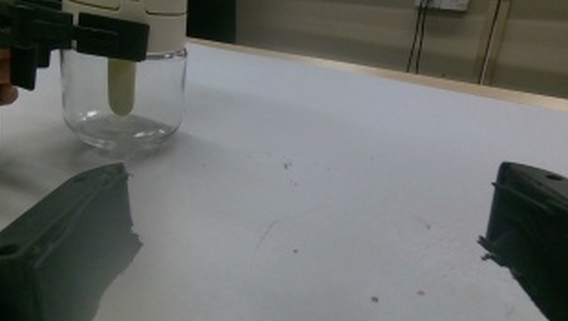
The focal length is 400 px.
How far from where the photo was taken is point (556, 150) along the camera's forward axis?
0.30 m

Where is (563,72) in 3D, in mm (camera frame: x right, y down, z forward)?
(901, -286, 1291)

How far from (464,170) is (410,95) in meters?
0.14

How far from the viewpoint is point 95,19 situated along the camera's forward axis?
0.22m

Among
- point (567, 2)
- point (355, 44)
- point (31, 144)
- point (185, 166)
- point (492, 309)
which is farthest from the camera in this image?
point (355, 44)

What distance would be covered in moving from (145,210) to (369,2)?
56.34 inches

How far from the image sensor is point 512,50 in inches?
52.86

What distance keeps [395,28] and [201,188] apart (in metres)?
1.39

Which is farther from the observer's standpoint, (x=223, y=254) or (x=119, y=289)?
(x=223, y=254)

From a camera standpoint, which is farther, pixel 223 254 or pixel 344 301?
pixel 223 254

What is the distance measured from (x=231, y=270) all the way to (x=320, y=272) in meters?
0.04

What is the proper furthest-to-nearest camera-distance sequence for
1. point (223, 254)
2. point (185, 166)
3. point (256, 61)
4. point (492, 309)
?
point (256, 61) → point (185, 166) → point (223, 254) → point (492, 309)

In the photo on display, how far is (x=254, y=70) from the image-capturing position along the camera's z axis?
476 mm

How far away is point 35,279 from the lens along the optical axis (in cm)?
5.8

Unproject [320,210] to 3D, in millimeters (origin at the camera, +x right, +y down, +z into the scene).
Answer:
(22, 30, 238)

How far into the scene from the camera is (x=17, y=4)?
19.2cm

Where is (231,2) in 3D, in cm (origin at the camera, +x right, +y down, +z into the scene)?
(-19.4, -57.8, 143.4)

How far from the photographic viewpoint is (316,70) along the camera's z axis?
47.3cm

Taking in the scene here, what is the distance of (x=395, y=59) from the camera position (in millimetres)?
1515

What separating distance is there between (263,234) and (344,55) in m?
1.48

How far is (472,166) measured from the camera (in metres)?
0.28

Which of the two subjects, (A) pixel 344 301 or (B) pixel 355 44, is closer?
(A) pixel 344 301

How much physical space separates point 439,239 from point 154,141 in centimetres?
20.1
